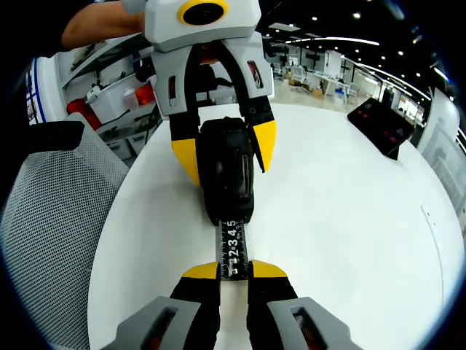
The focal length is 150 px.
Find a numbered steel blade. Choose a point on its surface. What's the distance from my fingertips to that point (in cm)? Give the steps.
Where the fingertips would meet: pixel (239, 256), depth ≈ 12.5 cm
Numbered steel blade: pixel (231, 240), depth ≈ 13.0 cm
Ahead = object depth - fingertip depth = 13.0 - 12.5 = 0.5 cm
Right of the fingertips ≈ -0.6 cm
Down from the fingertips ≈ -1.4 cm
Straight-line distance = √(ahead² + right² + down²) = √(0.5² + (-0.6)² + (-1.4)²) = 1.6 cm
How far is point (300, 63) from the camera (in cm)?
361.8
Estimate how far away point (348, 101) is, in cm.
297.5
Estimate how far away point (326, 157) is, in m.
0.227
